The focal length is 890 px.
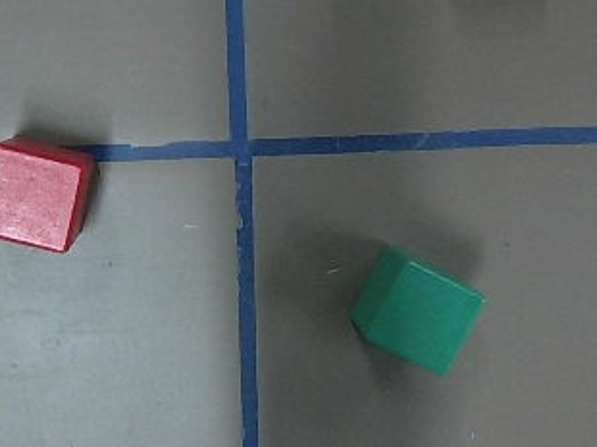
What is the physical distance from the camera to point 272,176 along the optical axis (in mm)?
515

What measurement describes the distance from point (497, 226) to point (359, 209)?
0.082m

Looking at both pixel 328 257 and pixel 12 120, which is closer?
pixel 12 120

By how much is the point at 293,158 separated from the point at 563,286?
0.178 meters

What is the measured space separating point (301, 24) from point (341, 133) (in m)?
0.066

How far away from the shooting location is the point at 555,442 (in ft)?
1.848

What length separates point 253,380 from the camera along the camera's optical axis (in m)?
0.533

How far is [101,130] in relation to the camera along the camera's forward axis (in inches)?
19.60

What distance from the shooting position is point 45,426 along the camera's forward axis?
52.1 centimetres

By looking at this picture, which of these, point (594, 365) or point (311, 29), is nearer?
point (311, 29)

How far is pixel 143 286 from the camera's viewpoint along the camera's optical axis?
51.5cm

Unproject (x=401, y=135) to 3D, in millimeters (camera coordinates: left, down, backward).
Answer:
(-59, -51, -521)

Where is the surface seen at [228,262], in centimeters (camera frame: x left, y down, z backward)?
(4.1, 2.3, -52.0)

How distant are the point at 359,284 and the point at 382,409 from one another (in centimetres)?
7.8

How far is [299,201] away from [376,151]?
0.053 meters

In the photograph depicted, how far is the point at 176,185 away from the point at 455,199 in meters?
0.162

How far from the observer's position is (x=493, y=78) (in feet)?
1.713

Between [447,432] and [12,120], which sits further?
[447,432]

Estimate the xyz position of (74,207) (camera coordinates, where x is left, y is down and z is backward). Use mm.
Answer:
(115, -8, -451)

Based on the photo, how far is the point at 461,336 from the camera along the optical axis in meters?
0.490

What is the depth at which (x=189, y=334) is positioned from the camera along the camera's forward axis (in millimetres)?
523
